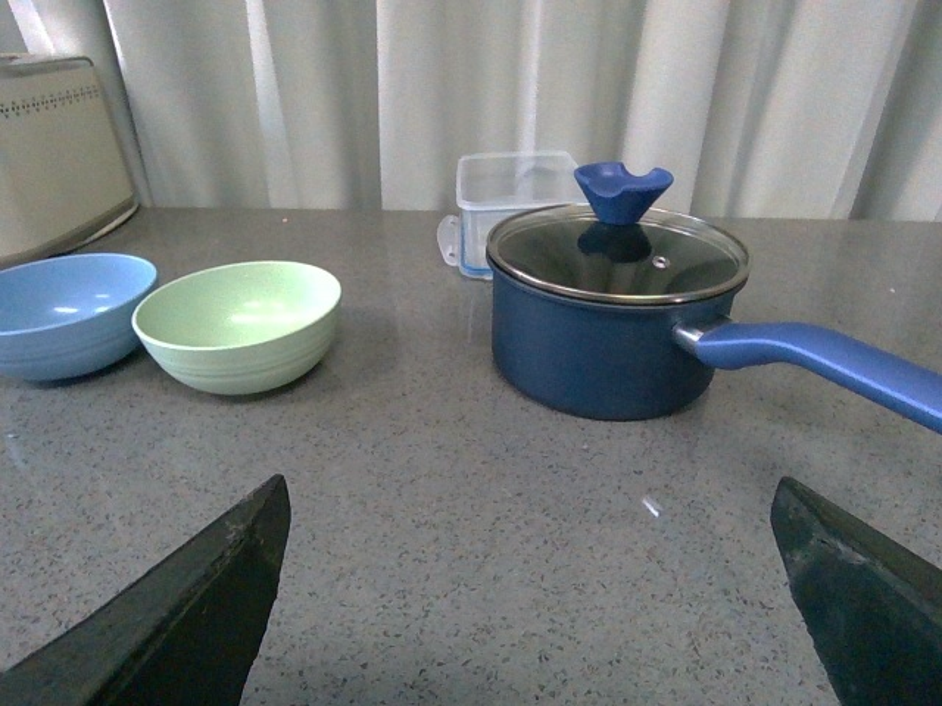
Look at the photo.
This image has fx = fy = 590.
Quick one: fingertip distance to the green bowl located at <243, 327>, in inches? No need to be exact. 16 inches.
